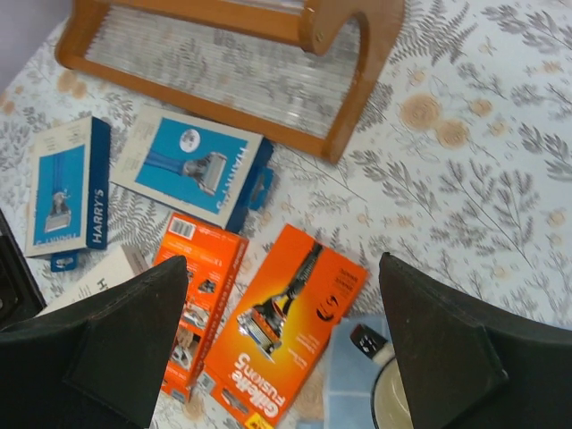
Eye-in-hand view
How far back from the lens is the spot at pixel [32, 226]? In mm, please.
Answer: approx. 491 mm
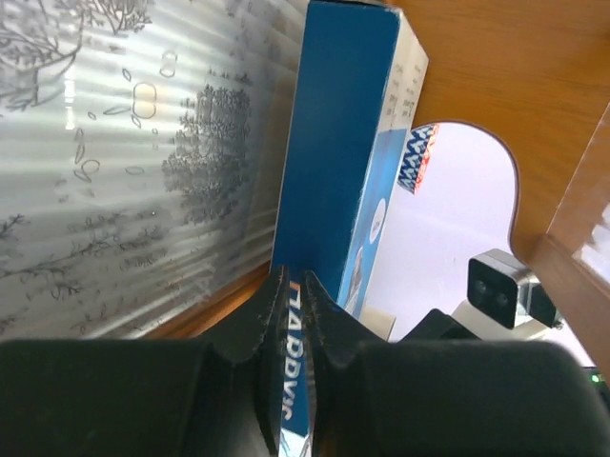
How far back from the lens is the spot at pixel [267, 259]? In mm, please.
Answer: approx. 243 mm
